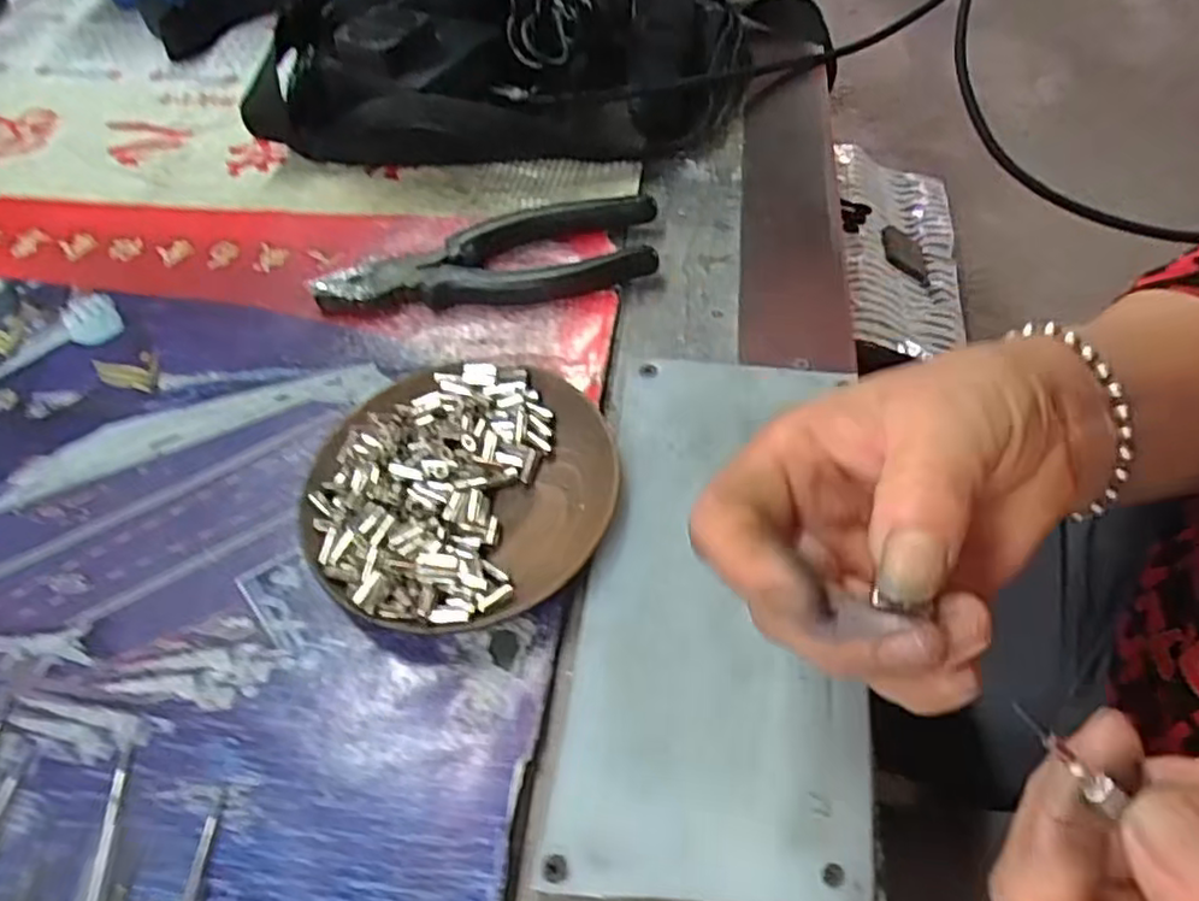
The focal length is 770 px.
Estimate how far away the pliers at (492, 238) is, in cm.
37.1
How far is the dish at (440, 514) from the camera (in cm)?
29.4
